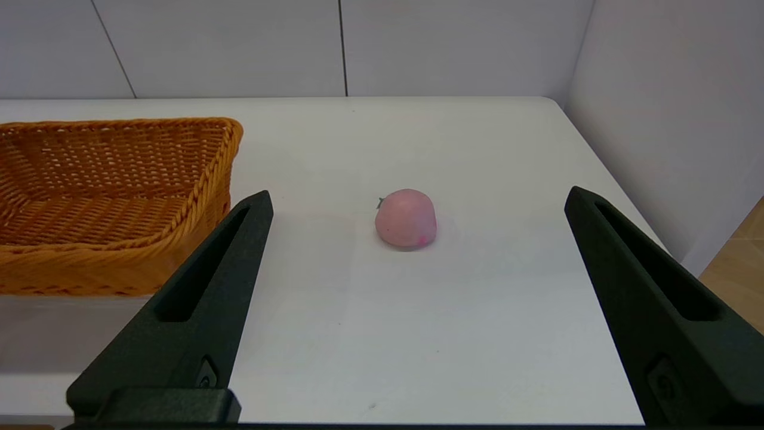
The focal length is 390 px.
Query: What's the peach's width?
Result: I'd estimate 6.3 centimeters.
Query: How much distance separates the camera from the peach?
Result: Looks like 38.1 centimeters.
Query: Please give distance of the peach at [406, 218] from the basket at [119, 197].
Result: Best guess: 36.1 centimeters.
